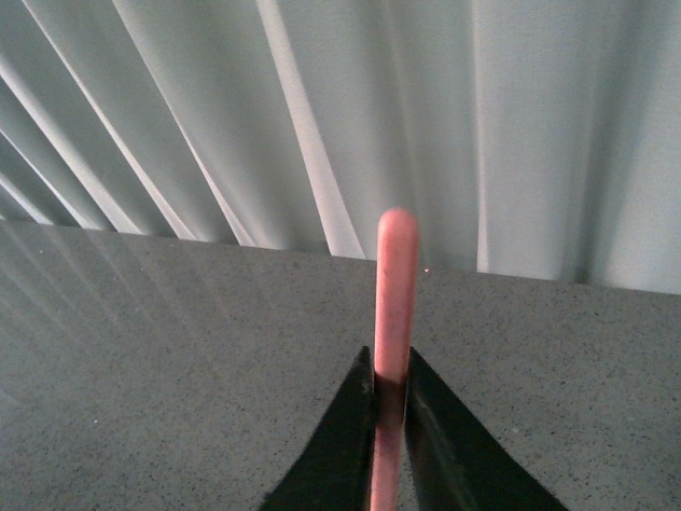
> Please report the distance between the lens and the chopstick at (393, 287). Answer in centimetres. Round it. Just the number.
8
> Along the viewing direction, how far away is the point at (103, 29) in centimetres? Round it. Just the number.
46
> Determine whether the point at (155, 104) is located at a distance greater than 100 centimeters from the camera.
no
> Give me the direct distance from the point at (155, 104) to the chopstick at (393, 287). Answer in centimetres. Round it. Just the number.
53
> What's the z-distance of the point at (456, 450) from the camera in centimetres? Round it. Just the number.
7
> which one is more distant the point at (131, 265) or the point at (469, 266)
point at (131, 265)
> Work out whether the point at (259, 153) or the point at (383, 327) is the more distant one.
point at (259, 153)
